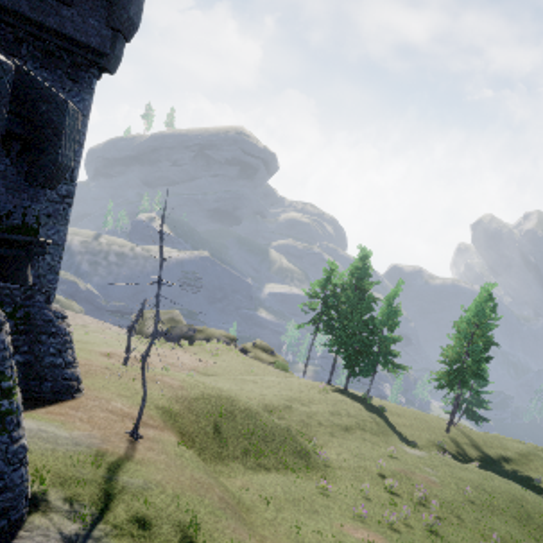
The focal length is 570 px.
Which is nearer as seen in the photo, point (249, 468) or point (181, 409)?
point (249, 468)

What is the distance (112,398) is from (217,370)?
2655 cm

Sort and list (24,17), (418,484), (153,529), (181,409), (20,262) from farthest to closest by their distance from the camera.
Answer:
(418,484) > (181,409) > (24,17) > (153,529) > (20,262)

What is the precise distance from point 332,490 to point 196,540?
34.2 ft

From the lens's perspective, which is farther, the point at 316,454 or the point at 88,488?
the point at 316,454

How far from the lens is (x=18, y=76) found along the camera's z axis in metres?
12.6

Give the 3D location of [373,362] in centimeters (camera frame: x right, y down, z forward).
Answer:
(863, 785, 4694)

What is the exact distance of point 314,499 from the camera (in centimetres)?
2175

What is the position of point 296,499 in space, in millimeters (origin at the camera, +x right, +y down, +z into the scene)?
(996, 8872, 21284)

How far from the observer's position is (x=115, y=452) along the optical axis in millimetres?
18061

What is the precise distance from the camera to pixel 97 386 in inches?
984

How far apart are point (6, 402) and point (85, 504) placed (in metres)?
3.82

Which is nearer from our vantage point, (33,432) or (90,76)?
(33,432)

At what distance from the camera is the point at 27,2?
20449mm

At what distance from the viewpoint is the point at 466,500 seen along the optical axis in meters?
27.7

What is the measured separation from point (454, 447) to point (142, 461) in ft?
113

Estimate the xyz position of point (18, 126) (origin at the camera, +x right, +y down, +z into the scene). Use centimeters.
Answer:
(-502, -281, 1227)

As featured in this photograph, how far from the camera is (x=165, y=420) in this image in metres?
23.5

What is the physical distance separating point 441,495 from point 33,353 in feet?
65.5

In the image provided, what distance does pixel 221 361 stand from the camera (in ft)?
178

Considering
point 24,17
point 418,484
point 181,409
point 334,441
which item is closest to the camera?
point 24,17

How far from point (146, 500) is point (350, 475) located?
46.4 ft

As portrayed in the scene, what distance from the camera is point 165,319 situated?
78.5 m
